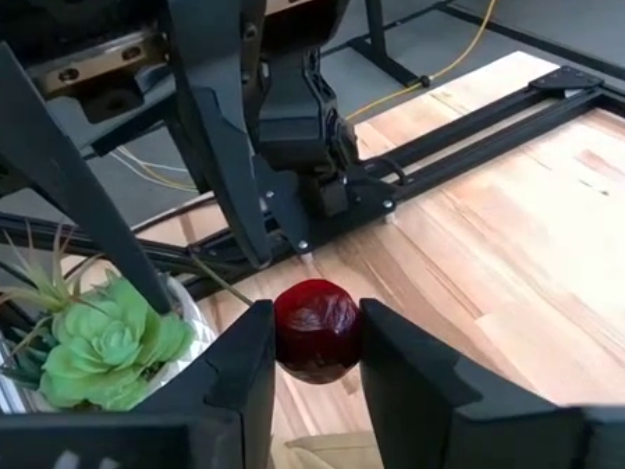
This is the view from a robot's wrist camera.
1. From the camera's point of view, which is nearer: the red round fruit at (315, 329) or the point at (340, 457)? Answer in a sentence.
Looking at the red round fruit at (315, 329) and the point at (340, 457), what sits nearer the lens is the red round fruit at (315, 329).
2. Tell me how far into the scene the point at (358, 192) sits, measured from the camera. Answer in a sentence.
From the viewpoint of this photo, the point at (358, 192) is 20.4 in away.
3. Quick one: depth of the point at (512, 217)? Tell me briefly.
The point at (512, 217) sits 19.5 in from the camera.
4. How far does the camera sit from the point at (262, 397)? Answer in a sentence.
Judging by eye, the point at (262, 397) is 3.0 in from the camera.
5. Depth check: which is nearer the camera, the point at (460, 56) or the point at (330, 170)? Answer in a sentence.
Between the point at (460, 56) and the point at (330, 170), the one closer to the camera is the point at (330, 170).
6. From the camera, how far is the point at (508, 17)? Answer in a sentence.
Relative to the camera, the point at (508, 17) sits at a depth of 114.2 in.
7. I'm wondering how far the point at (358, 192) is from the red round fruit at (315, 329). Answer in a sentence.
Measured in 3D, the distance from the red round fruit at (315, 329) to the point at (358, 192) is 16.9 in.
